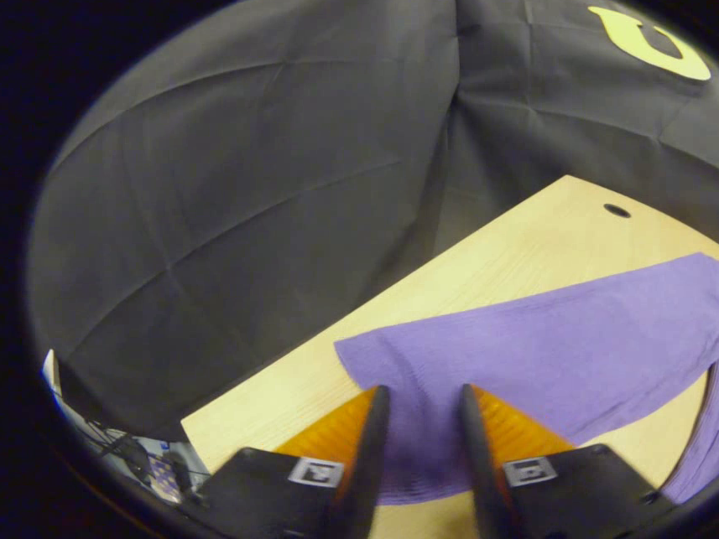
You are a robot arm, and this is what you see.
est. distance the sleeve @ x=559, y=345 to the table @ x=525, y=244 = 6 inches.
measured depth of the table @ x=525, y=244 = 10 inches.
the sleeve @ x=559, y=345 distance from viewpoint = 6 inches.
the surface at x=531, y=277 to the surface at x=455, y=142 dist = 30 inches.
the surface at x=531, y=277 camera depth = 8 inches.
